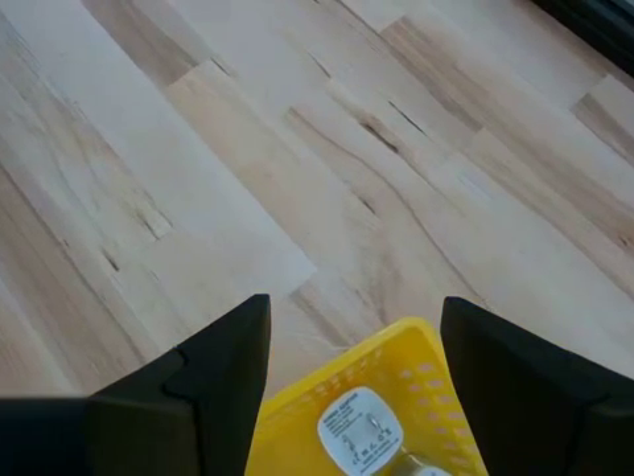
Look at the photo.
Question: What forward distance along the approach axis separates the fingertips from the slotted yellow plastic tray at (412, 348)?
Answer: About 2.0 inches.

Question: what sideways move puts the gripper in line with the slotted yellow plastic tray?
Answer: Estimate: 1.1 inches right.

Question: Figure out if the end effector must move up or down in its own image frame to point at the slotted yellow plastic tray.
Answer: The answer is down.

